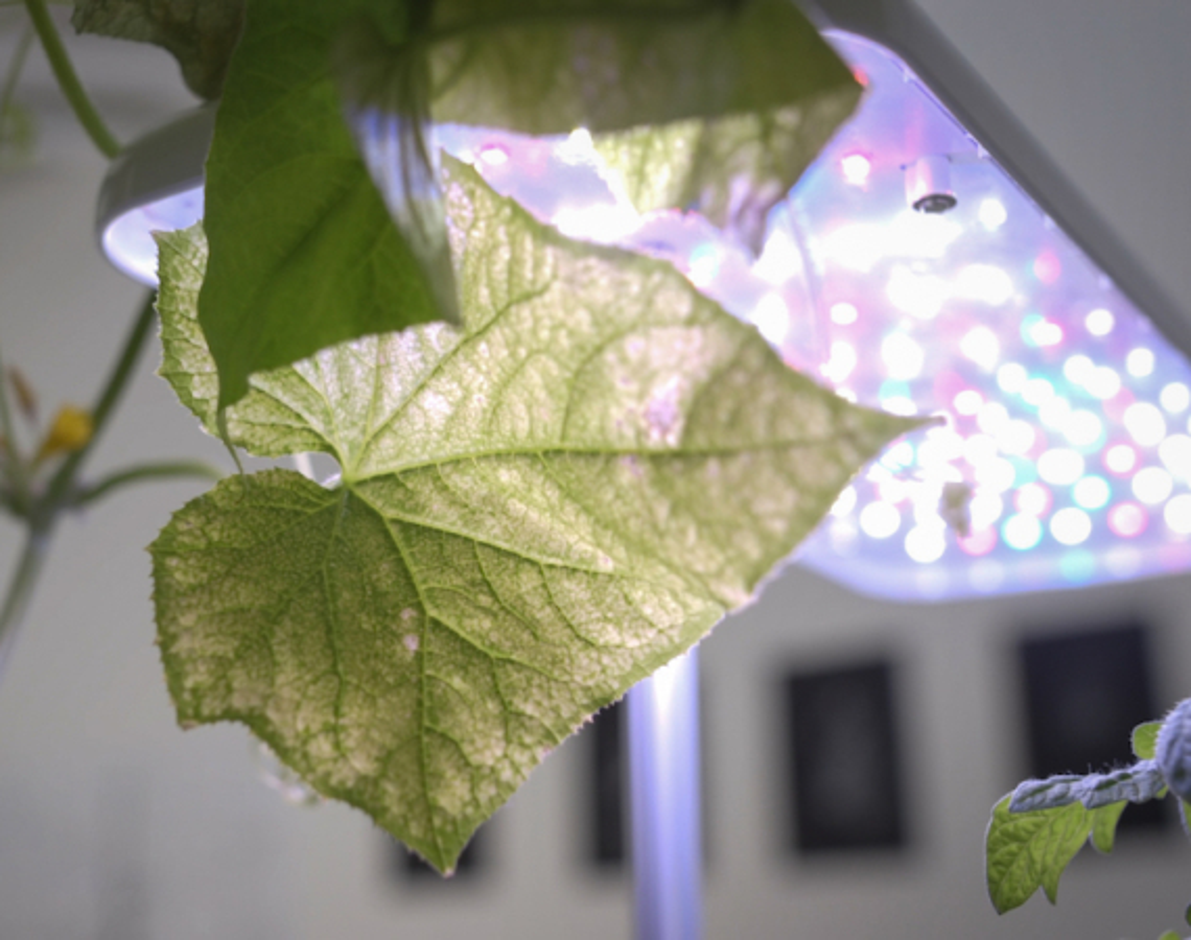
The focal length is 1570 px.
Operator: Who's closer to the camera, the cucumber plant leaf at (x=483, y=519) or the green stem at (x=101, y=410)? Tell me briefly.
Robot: The cucumber plant leaf is closer.
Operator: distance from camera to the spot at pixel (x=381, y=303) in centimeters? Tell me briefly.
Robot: That's 22.4 cm.
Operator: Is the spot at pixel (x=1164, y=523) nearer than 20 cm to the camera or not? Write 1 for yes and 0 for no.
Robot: 0
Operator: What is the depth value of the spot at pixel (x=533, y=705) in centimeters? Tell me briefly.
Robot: Around 23.7 cm.
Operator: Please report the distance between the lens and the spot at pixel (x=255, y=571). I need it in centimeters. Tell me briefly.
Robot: Estimated at 23.9 cm.
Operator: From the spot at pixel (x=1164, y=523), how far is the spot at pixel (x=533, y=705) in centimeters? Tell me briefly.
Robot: About 25.8 cm, straight-line.
